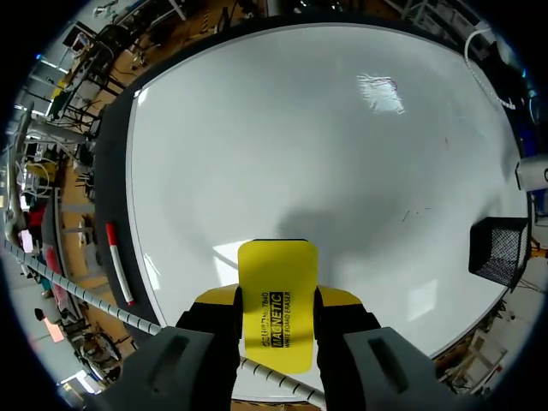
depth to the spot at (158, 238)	7.5 in
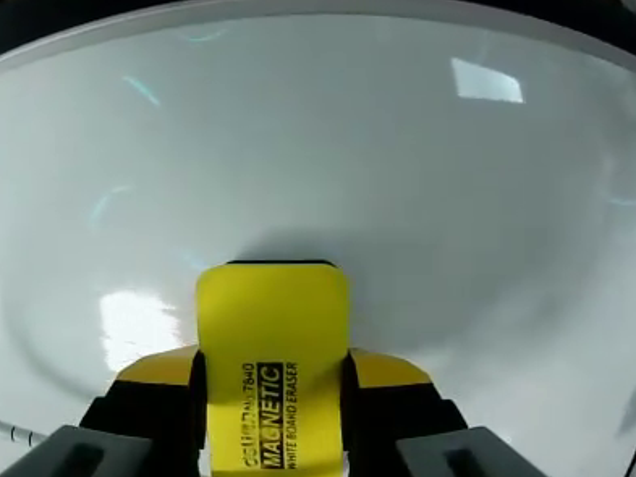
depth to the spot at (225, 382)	3.8 in
